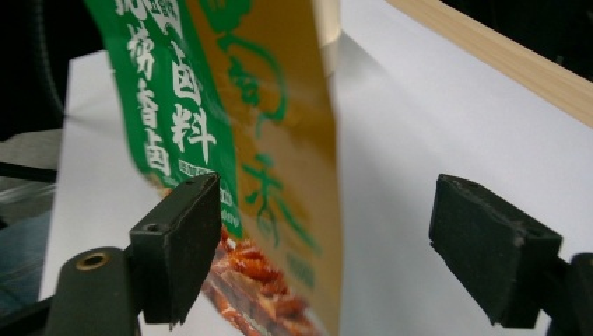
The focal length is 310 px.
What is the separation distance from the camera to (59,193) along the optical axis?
0.321 meters

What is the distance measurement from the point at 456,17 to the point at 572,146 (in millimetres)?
309

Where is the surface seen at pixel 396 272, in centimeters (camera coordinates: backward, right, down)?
(-22.4, 7.4, 7.7)

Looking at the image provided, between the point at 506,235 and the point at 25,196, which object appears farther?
the point at 25,196

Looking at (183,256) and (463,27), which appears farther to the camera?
(463,27)

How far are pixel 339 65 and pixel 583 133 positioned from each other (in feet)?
0.861

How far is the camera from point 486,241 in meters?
0.073

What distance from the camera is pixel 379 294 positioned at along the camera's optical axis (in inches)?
8.50

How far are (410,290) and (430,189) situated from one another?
0.299ft

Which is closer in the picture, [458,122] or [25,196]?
[458,122]

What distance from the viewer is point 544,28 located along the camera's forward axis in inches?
42.69

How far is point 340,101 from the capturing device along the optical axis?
0.353 m

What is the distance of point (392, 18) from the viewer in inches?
17.99

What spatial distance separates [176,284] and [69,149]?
387mm

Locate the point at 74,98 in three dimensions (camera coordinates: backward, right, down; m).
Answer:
(-0.423, -0.310, -0.097)

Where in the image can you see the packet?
(231, 140)

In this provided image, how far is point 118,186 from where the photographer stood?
0.315 m

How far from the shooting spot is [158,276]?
0.066 metres
